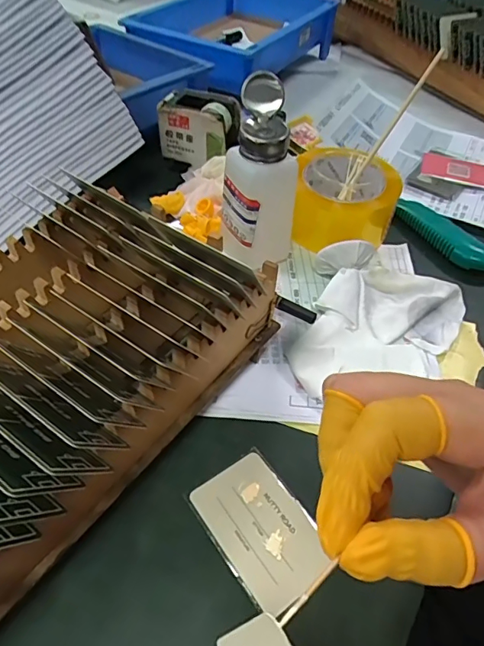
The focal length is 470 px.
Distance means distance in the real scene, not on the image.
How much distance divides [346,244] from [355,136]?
8.84 inches

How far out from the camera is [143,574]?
26.7cm

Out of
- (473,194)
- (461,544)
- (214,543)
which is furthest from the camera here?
(473,194)

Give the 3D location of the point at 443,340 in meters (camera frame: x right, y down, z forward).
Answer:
(0.168, 0.015, 0.395)

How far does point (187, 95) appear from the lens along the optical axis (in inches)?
19.94

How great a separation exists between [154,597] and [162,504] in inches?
1.98

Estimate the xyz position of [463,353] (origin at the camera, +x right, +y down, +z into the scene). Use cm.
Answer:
(18.3, 2.6, 38.9)

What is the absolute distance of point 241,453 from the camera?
32.0 centimetres

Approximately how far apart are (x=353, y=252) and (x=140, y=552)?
0.283 metres

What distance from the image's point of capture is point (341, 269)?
1.331 feet

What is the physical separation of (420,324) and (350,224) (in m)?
0.114

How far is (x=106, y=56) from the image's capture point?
0.641 meters

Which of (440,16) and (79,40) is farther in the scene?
(440,16)

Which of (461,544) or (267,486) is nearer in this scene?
(461,544)

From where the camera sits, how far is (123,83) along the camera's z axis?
0.616 metres

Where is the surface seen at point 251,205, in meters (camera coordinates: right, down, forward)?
(0.008, -0.096, 0.386)

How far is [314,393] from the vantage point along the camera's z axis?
34.8 cm

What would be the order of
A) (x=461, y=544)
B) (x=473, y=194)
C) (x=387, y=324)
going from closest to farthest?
(x=461, y=544)
(x=387, y=324)
(x=473, y=194)

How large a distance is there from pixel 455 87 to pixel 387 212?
339 mm

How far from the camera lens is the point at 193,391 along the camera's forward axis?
1.066 feet

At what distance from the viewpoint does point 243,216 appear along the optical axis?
39.8 cm

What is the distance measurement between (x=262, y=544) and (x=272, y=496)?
30 mm

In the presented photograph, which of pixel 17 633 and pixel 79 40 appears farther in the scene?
pixel 79 40
